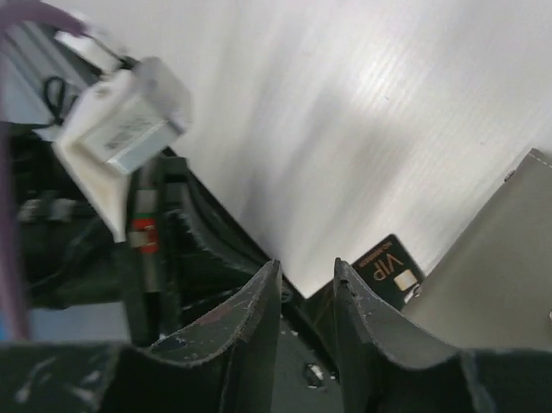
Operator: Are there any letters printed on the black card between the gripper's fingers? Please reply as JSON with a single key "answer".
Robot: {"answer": "yes"}
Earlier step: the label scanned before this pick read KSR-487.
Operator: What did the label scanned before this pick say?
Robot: It said KSR-487.
Operator: How far forward must the end effector still travel before its fingertips come level with the point near (524, 262) (centimetres)?
Robot: 1.4 centimetres
Operator: For this frame, decide whether the end effector is aligned with the point near (524, 262) to within 5 centimetres. Answer yes or no.
Robot: no
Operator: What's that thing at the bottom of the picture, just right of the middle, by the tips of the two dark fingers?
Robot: It's a black card with gold-coloured VIP lettering and a chip-like patch.
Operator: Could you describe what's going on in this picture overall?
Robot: A dark two-fingered gripper reaches in from the bottom edge over a pale, smooth surface, with a black card near its fingertips. On the left is blurry dark equipment with a white boxy part and a purple band, and a flat grey object lies at the lower right.
